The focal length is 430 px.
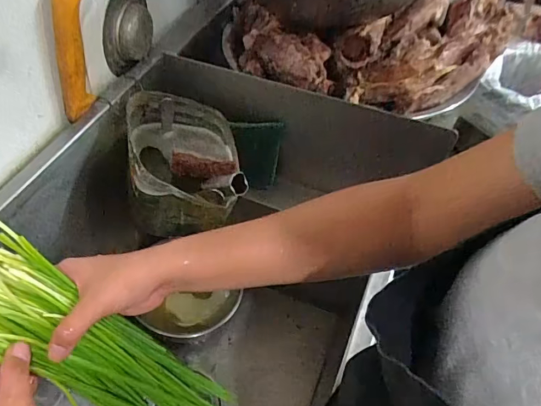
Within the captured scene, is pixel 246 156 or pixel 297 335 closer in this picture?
pixel 246 156

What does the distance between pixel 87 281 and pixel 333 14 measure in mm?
438

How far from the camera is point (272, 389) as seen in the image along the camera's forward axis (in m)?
0.633

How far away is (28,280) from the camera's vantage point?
0.303 m

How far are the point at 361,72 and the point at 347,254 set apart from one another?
0.992 ft

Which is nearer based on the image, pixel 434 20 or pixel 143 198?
pixel 143 198

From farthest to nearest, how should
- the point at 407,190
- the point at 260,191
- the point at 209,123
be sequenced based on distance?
1. the point at 260,191
2. the point at 209,123
3. the point at 407,190

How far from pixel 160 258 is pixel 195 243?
33 mm

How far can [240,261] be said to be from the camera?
36.5 centimetres

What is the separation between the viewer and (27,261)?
1.000ft

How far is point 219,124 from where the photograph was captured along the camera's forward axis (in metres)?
0.548

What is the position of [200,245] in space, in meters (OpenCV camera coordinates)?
(-0.061, 0.037, 0.364)

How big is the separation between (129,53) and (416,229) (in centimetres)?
41.1

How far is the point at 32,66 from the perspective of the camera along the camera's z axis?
1.364ft

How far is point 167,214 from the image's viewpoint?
53.3cm

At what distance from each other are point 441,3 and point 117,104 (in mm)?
446

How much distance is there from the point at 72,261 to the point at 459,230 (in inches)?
12.15

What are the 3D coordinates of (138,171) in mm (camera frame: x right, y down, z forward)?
(-152, -34, 482)

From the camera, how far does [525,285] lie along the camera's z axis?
0.735 feet

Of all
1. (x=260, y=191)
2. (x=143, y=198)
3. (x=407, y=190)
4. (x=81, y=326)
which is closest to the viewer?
(x=81, y=326)

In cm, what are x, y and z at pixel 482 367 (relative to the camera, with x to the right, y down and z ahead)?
(10.4, 8.4, 22.5)

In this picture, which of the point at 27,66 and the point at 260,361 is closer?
the point at 27,66

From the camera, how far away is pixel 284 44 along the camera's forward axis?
611 millimetres
